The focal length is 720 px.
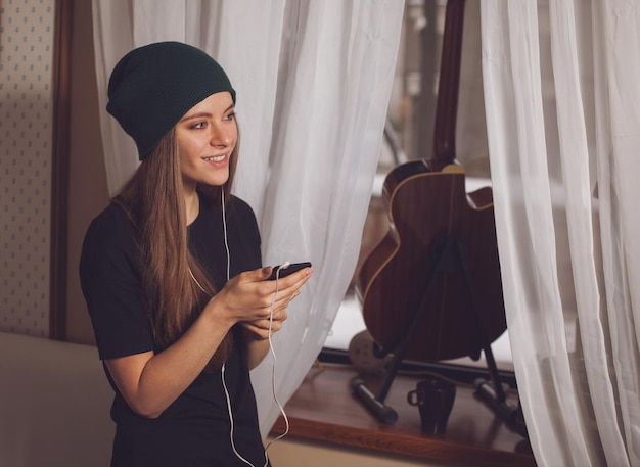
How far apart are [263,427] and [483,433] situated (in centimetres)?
53

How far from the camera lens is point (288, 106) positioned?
1.57 metres

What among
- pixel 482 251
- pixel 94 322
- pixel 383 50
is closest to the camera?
pixel 94 322

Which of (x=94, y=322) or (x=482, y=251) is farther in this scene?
(x=482, y=251)

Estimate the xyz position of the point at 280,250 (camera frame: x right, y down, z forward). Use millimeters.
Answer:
(-88, 39, 1607)

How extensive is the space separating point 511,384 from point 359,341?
0.44 m

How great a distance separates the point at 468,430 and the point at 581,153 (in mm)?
734

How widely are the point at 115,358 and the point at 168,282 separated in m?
0.15

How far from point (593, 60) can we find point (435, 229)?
56 cm

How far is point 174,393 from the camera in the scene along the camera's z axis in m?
1.21

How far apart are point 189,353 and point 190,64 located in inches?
19.5

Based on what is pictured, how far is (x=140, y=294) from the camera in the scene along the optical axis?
4.09 ft

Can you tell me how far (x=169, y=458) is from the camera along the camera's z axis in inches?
50.3

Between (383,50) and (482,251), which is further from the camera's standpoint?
(482,251)

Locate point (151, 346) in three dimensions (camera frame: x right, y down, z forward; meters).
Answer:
(-0.29, 0.19, 1.23)

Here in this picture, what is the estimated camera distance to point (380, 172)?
8.84 feet

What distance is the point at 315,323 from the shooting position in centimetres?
161

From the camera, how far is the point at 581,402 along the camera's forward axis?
146cm

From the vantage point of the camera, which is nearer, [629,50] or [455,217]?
[629,50]

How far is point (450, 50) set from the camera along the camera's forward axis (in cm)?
179

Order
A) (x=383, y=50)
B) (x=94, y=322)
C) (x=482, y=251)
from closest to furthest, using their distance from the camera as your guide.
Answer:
(x=94, y=322)
(x=383, y=50)
(x=482, y=251)

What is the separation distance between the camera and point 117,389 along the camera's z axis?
1.29m

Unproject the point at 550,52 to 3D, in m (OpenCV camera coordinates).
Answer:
(0.47, -0.37, 1.47)
